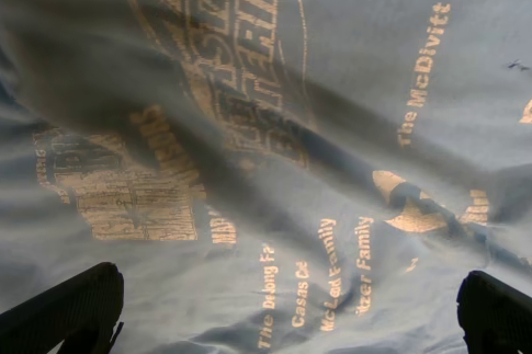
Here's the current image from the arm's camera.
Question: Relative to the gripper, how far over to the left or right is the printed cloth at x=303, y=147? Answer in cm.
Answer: 0.5 to the right

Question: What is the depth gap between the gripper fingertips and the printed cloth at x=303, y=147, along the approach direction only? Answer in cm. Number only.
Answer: 7.0

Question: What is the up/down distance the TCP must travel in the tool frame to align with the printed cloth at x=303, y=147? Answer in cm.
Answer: 0.8 up

